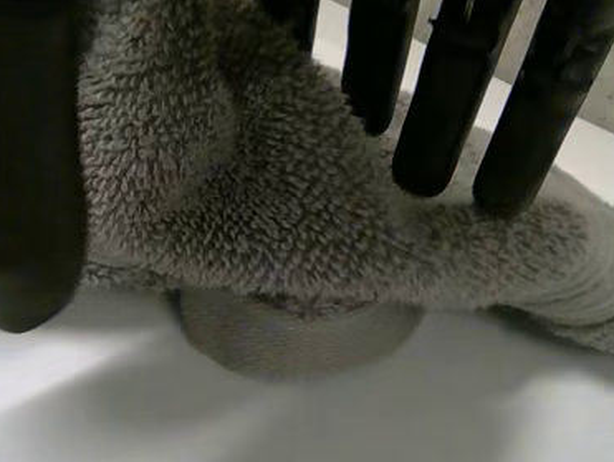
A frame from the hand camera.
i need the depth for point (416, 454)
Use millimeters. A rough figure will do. The z-distance from the camera to point (416, 454) is 150 mm.
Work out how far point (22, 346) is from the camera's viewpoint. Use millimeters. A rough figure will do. The distance between the lens and point (22, 346) is 140 mm.
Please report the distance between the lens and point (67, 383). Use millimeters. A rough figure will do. As far as I can tell, point (67, 383) is 136 mm from the camera.
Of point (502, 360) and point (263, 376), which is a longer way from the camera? Between point (502, 360) and point (263, 376), the more distant from the lens is point (502, 360).
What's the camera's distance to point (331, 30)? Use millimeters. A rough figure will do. The range from the camera to point (331, 30) is 539 mm.
